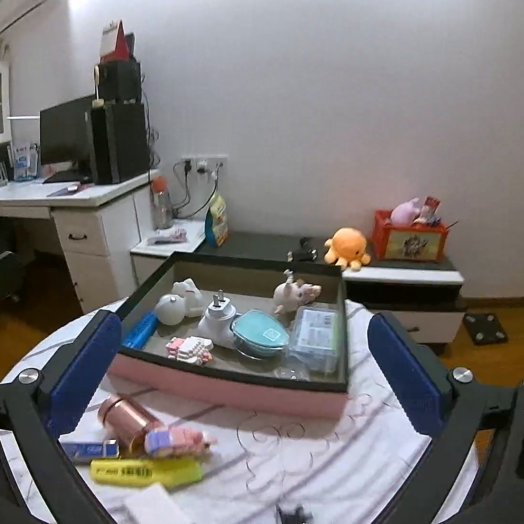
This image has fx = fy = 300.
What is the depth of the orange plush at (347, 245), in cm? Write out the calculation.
Real size ≈ 15.9 cm
Edges: (346, 268), (349, 228)
Size in pixels = √((349 - 346)² + (268 - 228)²) = 40 px
Depth = focal length × real size / size in pixels = 300 × 15.9 / 40 = 119.2 cm
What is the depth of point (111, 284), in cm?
118.0
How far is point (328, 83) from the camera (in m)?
1.15
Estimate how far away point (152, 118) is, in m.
1.41
